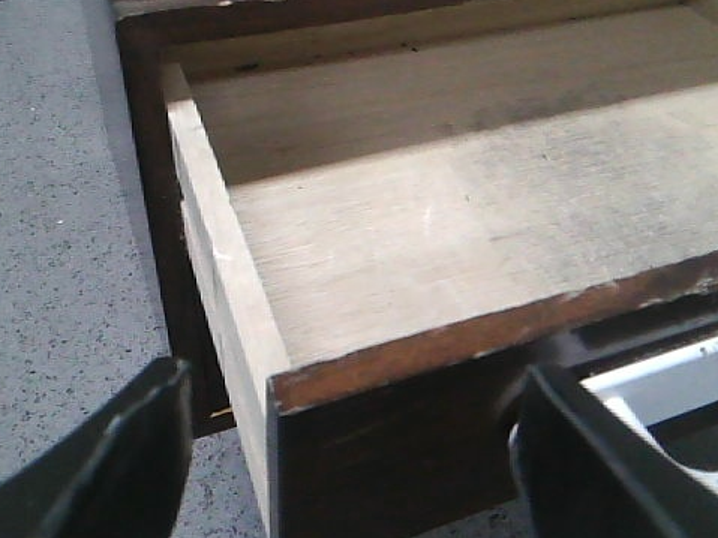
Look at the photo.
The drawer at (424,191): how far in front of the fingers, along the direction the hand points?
18.2 cm ahead.
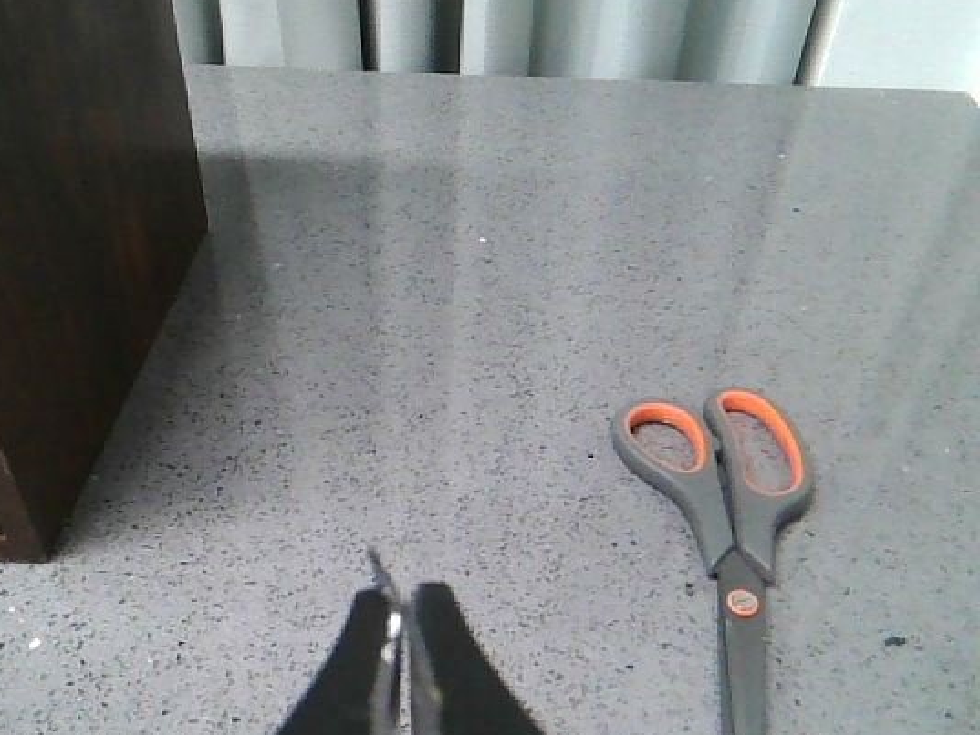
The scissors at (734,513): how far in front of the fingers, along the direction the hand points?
21.2 cm ahead.
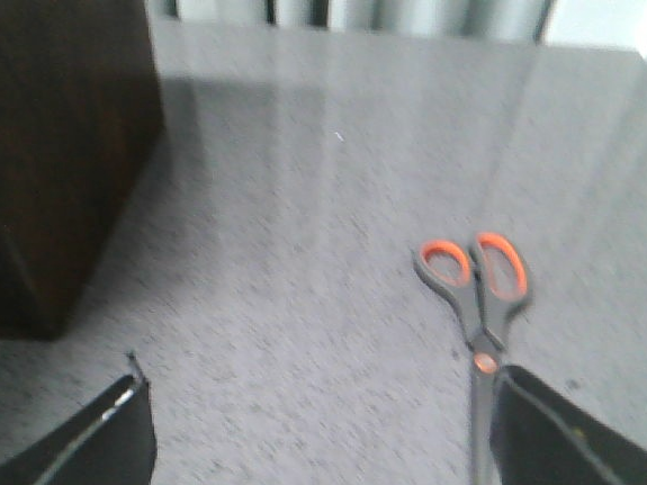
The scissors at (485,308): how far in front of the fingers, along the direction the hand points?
22.1 cm ahead.
